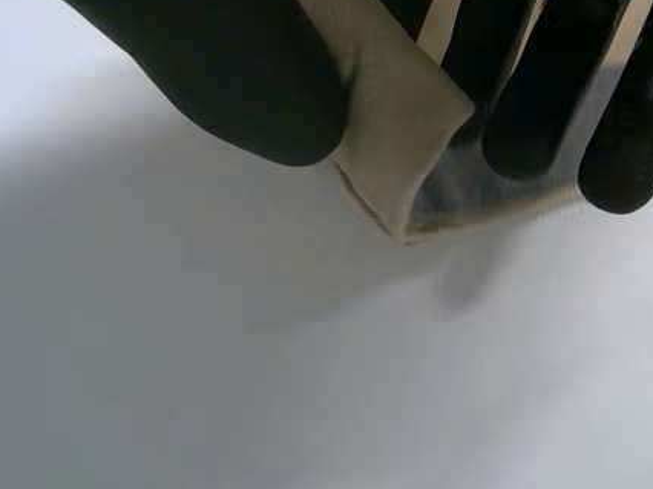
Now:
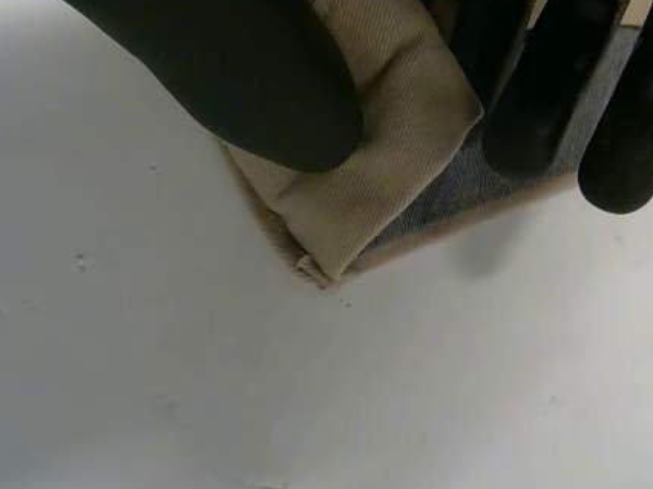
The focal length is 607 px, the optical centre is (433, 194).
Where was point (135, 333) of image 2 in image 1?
out of view
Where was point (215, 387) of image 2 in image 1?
out of view
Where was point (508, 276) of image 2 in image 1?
[422, 430]
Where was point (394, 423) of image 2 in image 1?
out of view
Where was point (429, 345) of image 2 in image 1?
out of view
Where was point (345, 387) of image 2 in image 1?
out of view
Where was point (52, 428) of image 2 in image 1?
out of view
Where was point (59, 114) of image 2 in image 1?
out of view
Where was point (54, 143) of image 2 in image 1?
out of view
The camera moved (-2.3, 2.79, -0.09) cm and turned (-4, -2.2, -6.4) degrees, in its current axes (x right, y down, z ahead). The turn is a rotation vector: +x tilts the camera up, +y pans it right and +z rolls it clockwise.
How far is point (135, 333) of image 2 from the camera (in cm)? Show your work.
Same point in image 1: out of view, so can't triangulate
Depth ≈ 12.0 cm
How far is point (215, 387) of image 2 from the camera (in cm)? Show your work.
Same point in image 1: out of view, so can't triangulate
Depth ≈ 12.4 cm
